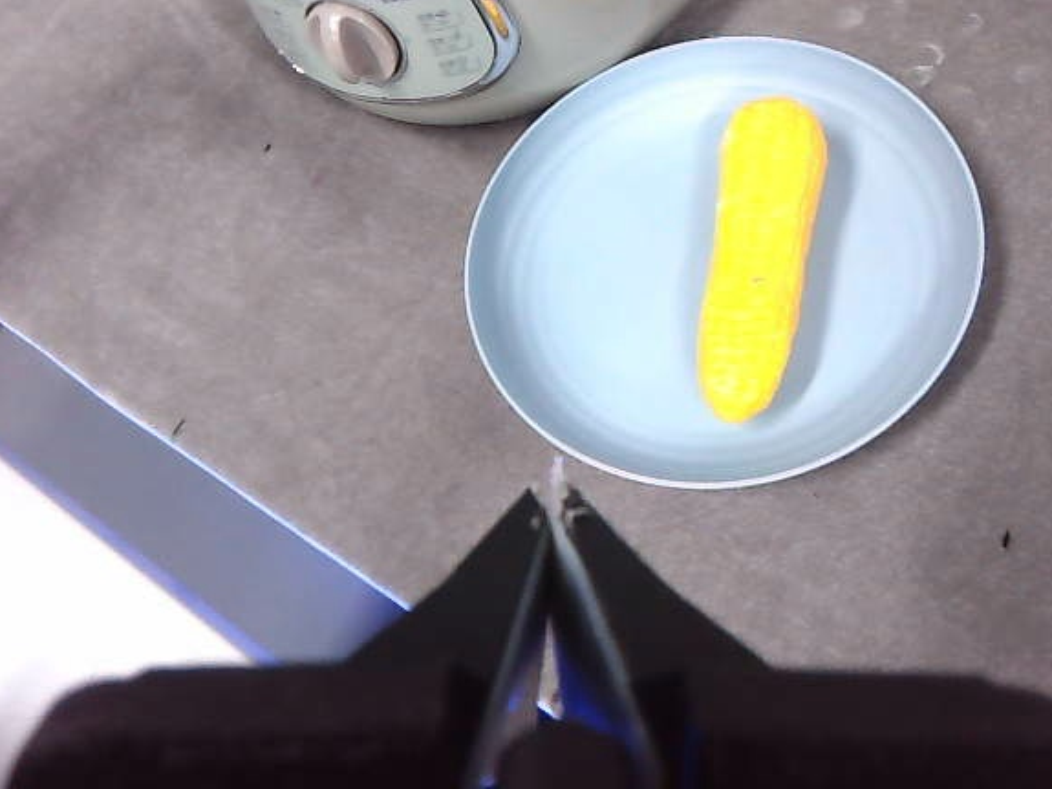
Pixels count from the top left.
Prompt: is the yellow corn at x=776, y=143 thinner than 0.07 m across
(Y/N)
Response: Y

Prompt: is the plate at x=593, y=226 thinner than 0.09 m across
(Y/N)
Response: N

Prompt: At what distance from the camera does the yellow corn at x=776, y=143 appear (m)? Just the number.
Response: 0.315

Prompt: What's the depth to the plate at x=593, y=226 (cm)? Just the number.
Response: 36.5

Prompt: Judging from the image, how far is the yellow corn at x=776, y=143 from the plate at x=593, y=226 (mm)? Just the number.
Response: 87

